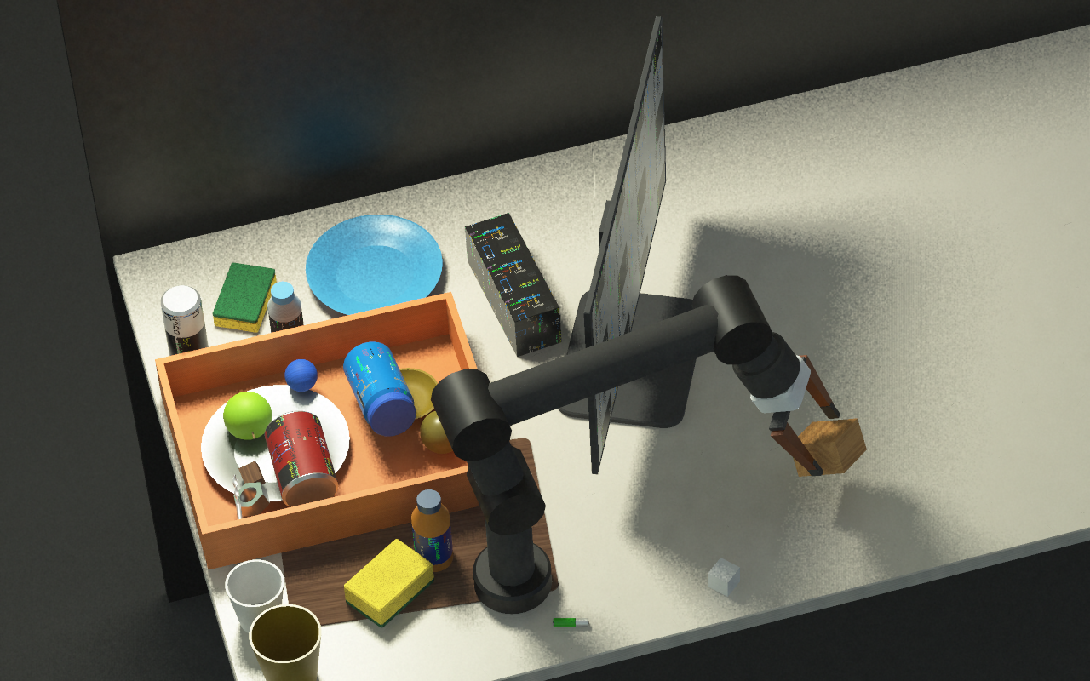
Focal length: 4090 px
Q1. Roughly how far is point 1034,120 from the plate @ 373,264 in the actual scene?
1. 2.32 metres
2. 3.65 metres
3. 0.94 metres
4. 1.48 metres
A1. 3

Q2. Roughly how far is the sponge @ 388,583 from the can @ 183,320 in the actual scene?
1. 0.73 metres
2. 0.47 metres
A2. 2

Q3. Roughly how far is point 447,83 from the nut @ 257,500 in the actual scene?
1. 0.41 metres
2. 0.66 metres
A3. 2

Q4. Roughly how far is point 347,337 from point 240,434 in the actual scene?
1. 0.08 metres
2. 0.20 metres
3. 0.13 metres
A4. 2

